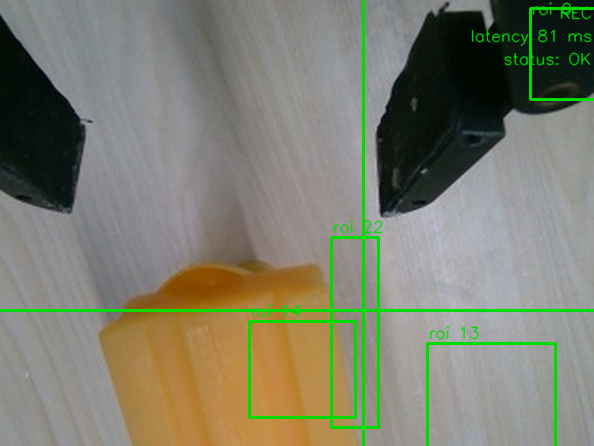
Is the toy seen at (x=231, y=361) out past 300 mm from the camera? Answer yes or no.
no
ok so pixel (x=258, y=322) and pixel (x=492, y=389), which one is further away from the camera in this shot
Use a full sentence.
Of pixel (x=258, y=322) and pixel (x=492, y=389), the one with the larger depth is pixel (x=492, y=389).
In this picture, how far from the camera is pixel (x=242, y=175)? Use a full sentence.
The distance between the lens and pixel (x=242, y=175) is 196 mm.
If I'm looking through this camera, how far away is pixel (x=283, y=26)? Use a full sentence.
The photo places pixel (x=283, y=26) at a depth of 186 mm.
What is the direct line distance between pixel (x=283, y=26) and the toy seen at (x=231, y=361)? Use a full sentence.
Going straight from pixel (x=283, y=26) to the toy seen at (x=231, y=361) covers 148 mm.
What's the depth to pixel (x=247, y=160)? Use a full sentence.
From where the picture was taken, pixel (x=247, y=160) is about 195 mm away.
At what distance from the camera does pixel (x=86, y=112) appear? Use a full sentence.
From the viewpoint of this photo, pixel (x=86, y=112) is 186 mm away.
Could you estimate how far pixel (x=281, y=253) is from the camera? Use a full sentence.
The distance between the camera and pixel (x=281, y=253) comes out to 204 mm.
